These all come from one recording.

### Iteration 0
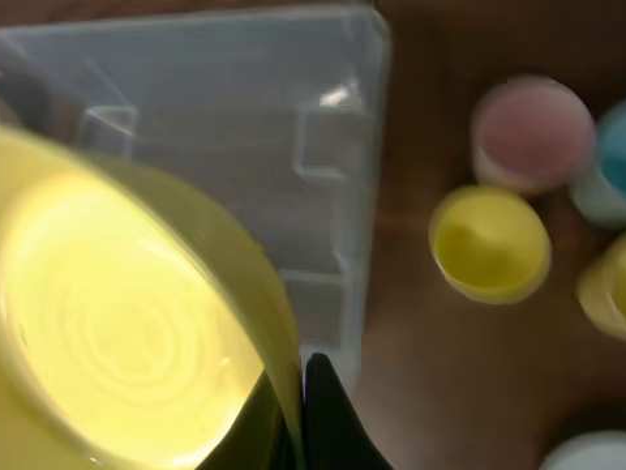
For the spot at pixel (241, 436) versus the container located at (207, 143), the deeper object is the container located at (207, 143).
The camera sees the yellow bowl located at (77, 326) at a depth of 13.8 centimeters.
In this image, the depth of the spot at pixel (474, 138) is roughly 39.5 centimeters.

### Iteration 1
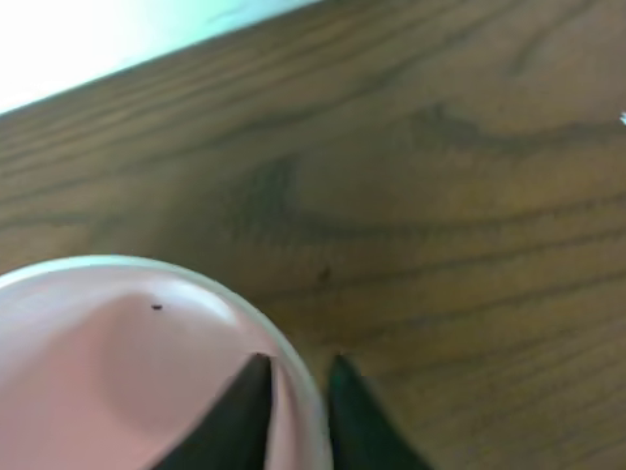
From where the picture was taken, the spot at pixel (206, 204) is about 16.8 centimeters away.
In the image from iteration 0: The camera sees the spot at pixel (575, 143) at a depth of 29.9 centimeters.
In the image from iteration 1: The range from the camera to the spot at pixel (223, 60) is 18.0 centimeters.
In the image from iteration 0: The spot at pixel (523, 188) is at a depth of 31.7 centimeters.
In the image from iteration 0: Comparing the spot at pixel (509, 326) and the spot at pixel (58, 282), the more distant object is the spot at pixel (509, 326).
